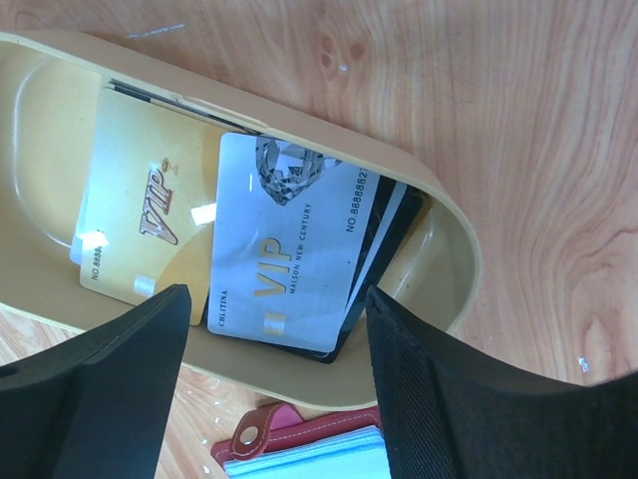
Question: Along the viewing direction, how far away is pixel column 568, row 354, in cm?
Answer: approx. 21.1 cm

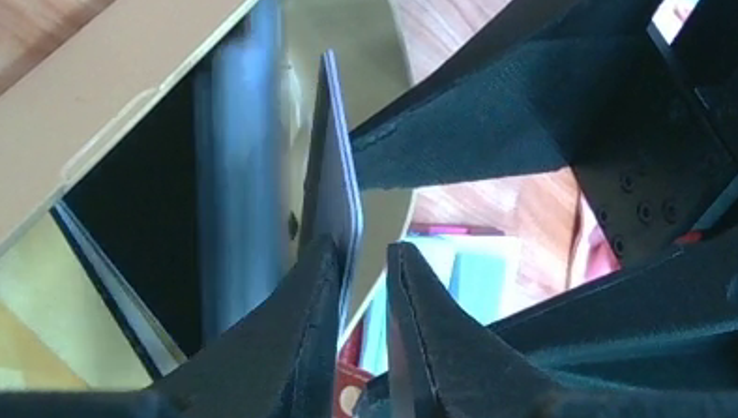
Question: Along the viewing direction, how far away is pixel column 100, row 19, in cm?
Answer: approx. 17.2 cm

